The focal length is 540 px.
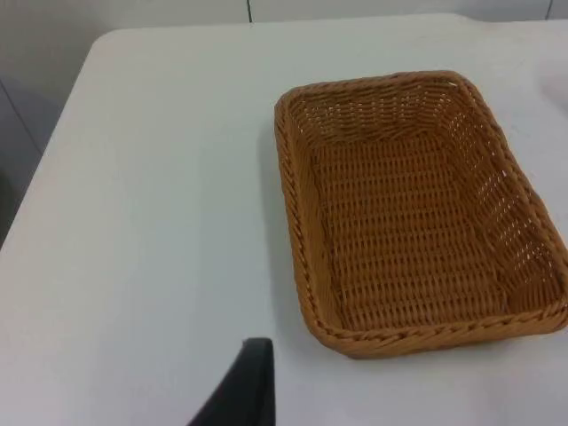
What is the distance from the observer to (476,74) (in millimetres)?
650

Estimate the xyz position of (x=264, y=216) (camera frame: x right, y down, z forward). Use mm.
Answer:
(-21, -6, 516)

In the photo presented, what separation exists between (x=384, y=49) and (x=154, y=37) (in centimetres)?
30.9

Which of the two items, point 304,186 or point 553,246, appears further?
point 304,186

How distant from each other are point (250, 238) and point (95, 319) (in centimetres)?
14.8

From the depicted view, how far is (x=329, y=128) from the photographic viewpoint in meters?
0.565

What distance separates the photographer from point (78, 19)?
0.742 meters

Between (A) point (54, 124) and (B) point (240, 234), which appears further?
(A) point (54, 124)

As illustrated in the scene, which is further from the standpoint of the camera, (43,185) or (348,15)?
(348,15)

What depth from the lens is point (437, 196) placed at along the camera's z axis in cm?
51.8

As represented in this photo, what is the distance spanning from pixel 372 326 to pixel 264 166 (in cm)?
21.4

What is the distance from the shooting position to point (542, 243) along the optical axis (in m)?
0.415

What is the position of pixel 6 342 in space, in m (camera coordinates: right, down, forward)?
(-0.225, 0.096, 0.440)

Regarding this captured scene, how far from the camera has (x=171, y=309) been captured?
17.82 inches

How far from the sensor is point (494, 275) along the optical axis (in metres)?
0.454

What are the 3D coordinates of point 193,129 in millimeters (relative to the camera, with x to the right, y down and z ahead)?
(-106, -105, 610)

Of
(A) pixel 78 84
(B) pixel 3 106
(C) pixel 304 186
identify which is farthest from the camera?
(B) pixel 3 106

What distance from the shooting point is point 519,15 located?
757mm

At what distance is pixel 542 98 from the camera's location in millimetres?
613

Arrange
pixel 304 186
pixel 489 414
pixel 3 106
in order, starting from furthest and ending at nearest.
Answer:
pixel 3 106, pixel 304 186, pixel 489 414

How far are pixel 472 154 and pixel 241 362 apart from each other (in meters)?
0.438

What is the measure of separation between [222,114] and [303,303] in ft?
1.016

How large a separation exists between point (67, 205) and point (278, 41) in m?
0.354
